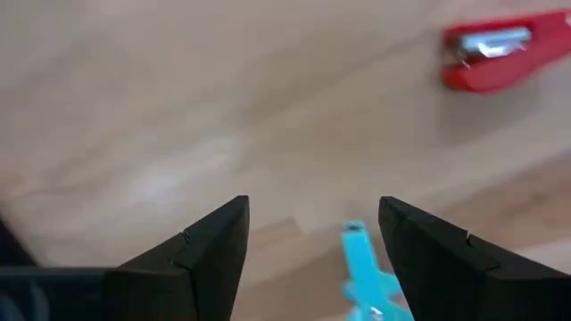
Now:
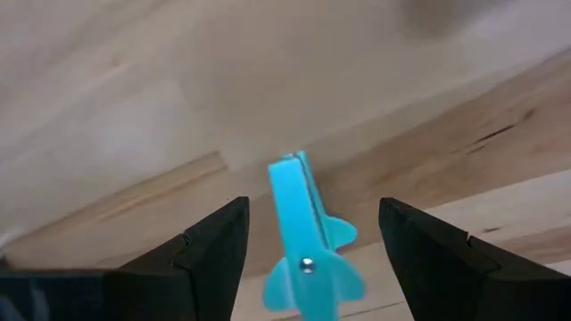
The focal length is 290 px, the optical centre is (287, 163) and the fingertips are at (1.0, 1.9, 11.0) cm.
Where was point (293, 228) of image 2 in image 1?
[366, 286]
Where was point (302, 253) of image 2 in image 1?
[371, 304]
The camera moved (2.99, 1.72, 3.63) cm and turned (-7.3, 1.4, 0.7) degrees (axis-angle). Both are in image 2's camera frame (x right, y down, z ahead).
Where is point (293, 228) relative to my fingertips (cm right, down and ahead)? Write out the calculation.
Same point in image 1: (366, 286)
Lens distortion: small
With the camera's turn undone = (366, 286) rotated by (7.3, -1.4, -0.7) degrees = (356, 243)
Parallax in x = 356 − 293 = 63 px
Pixels from centre = 356 − 287 = 69 px
Depth = (focal length × move right − pixels from centre × move ahead) ÷ parallax = (290 × 2.99 − 69 × 3.63) ÷ 63 = (867.1 − 250.47) ÷ 63 = 616.63 ÷ 63 = 9.8 cm
Right of the camera = (x − centre x) × depth ÷ focal length = (293 − 287) × 9.8 ÷ 290 = 0.2 cm
Down from the camera = (y − centre y) × depth ÷ focal length = (228 − 163) × 9.8 ÷ 290 = 2.2 cm
Offset = (right, down, depth) − fingertips = (0.2, 2.2, 9.8) − (1.0, 1.9, 11.0) = (-0.8, 0.3, -1.2) cm
Between the fingers? yes
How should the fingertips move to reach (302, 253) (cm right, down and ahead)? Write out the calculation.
Same point in image 1: (371, 304)
Lens distortion: small
With the camera's turn undone = (371, 304) rotated by (7.3, -1.4, -0.7) degrees = (361, 259)
Parallax in x = 361 − 302 = 59 px
Pixels from centre = 361 − 287 = 74 px
Depth = (focal length × move right − pixels from centre × move ahead) ÷ parallax = (290 × 2.99 − 74 × 3.63) ÷ 59 = (867.1 − 268.62) ÷ 59 = 598.48 ÷ 59 = 10.1 cm
Right of the camera = (x − centre x) × depth ÷ focal length = (302 − 287) × 10.1 ÷ 290 = 0.5 cm
Down from the camera = (y − centre y) × depth ÷ focal length = (253 − 163) × 10.1 ÷ 290 = 3.1 cm
Offset = (right, down, depth) − fingertips = (0.5, 3.1, 10.1) − (1.0, 1.9, 11.0) = (-0.5, 1.2, -0.9) cm
Between the fingers? yes
